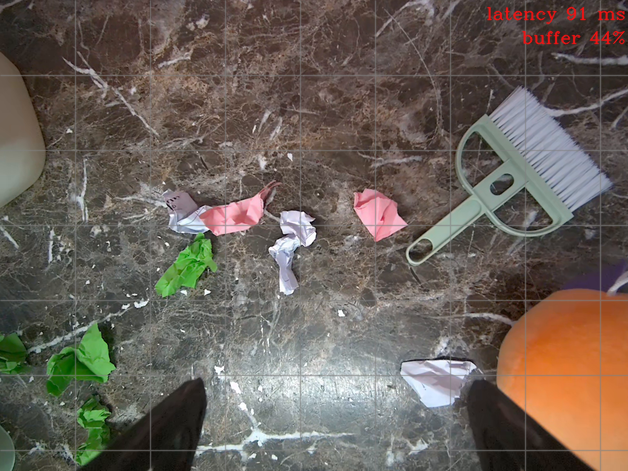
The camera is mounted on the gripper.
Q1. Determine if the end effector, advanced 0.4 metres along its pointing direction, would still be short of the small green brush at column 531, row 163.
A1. no

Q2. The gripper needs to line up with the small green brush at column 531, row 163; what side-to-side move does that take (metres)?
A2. right by 0.17

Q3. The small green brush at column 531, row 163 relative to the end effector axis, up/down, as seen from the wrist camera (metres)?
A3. up by 0.04

